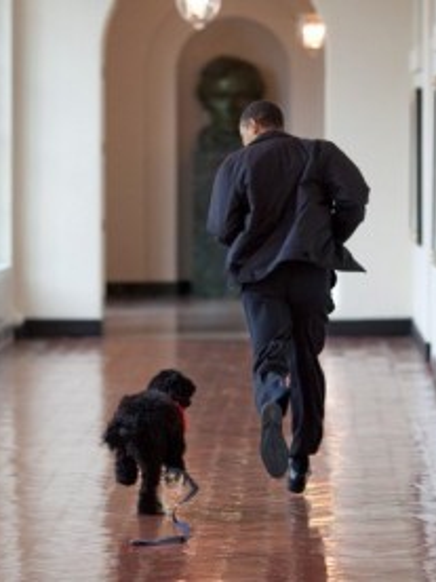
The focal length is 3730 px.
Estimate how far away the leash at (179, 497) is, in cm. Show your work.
Edge pixels: (187, 471), (150, 546)
Actual span ~ 34.6 cm
Span in the image = sqrt((187 - 150)**2 + (546 - 471)**2) = 84 px
Depth = focal length * actual span / span in the image = 3730 * 34.6 / 84 = 1536.4 cm
